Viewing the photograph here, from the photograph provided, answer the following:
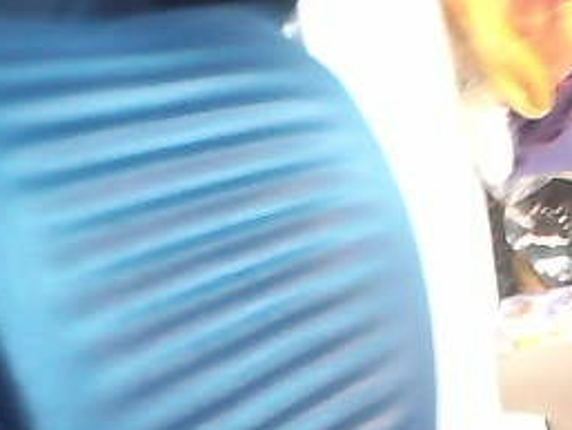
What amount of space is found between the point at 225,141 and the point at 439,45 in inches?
28.37

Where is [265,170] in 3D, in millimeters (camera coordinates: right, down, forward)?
(-2, -6, 126)

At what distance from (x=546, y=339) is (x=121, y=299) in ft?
2.785

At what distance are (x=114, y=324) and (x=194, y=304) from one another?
1.5cm

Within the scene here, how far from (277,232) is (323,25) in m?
0.418

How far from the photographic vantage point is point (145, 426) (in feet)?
0.314

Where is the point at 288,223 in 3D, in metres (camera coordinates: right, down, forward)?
(0.000, 0.001, 0.126)

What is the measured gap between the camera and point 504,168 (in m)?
0.900

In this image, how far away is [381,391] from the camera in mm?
135

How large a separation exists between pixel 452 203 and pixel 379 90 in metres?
0.200

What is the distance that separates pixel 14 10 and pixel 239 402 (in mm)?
149

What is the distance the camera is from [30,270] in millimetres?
87

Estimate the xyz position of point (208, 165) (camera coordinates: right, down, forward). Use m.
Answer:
(-0.009, -0.006, 0.117)

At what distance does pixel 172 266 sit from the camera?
4.20 inches

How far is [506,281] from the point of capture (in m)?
0.969

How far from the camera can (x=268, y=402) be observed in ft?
0.382

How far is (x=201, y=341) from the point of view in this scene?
0.353 ft

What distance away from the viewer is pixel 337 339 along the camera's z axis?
129 millimetres
